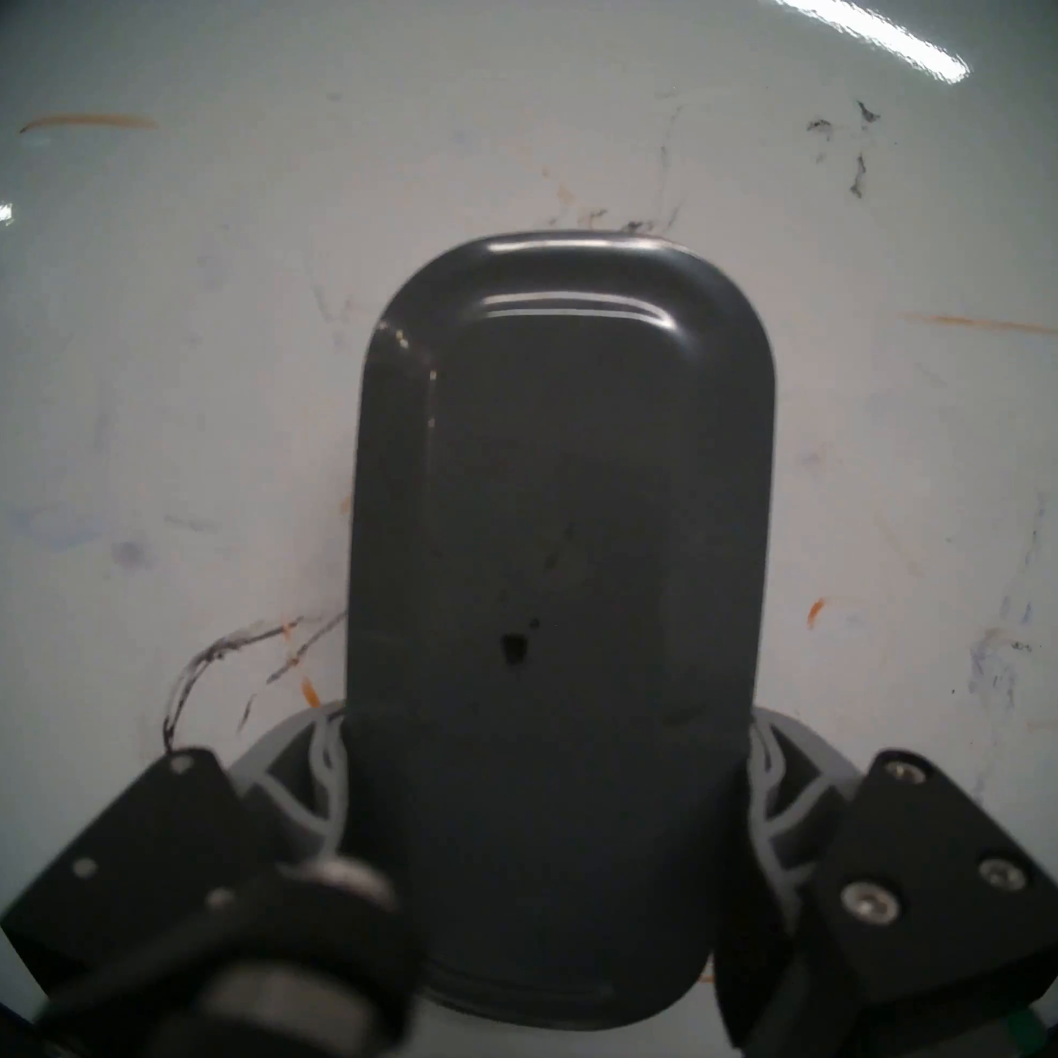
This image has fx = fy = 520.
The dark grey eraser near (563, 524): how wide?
2.7 inches
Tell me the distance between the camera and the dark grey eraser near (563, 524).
3.3 inches
